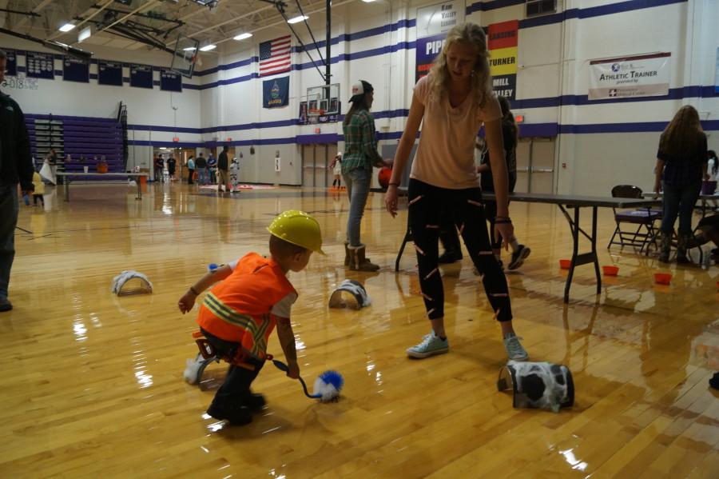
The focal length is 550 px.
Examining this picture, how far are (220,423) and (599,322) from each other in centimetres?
250

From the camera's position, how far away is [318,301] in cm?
393

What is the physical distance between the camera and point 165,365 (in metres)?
2.62

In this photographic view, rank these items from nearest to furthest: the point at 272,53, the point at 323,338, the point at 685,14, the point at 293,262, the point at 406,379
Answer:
the point at 293,262, the point at 406,379, the point at 323,338, the point at 685,14, the point at 272,53

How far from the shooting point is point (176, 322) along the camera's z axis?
335 centimetres

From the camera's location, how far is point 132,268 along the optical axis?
505 cm

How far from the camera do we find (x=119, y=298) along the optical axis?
12.9ft

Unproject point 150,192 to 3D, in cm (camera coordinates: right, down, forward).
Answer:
(-725, -164, 1897)

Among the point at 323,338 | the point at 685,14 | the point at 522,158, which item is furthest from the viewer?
the point at 522,158

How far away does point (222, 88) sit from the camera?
99.7 feet

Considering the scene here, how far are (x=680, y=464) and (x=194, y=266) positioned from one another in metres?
4.31

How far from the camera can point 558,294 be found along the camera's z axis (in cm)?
426

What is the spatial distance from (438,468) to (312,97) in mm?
24411

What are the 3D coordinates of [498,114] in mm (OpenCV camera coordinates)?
(646, -581, 2547)

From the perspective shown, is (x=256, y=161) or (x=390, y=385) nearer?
(x=390, y=385)

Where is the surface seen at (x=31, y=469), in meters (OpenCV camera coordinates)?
(-1.01, 0.71, 1.68)

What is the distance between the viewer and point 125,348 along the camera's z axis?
2859mm

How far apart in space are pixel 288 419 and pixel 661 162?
5.31 meters

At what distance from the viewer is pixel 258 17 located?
84.6ft

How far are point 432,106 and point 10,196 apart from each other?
2917 mm

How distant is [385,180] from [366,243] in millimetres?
1747

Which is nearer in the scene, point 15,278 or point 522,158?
point 15,278

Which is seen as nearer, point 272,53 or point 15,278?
point 15,278
